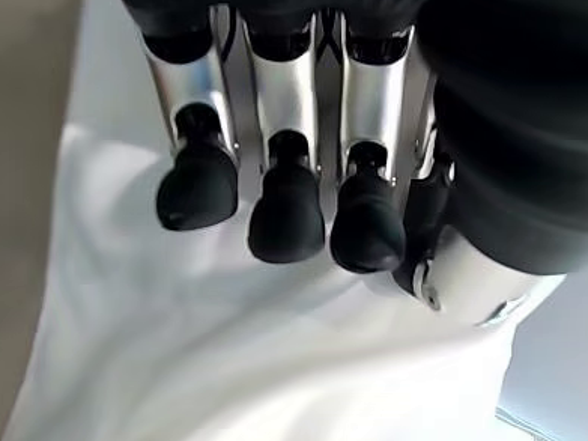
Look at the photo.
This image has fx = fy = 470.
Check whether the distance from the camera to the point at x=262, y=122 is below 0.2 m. yes
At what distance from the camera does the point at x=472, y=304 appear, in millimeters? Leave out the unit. 112
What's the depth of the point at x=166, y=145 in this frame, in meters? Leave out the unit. 0.179
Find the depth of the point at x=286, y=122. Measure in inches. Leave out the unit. 5.0
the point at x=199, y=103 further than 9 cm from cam yes
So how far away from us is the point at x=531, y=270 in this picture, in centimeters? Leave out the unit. 9.0
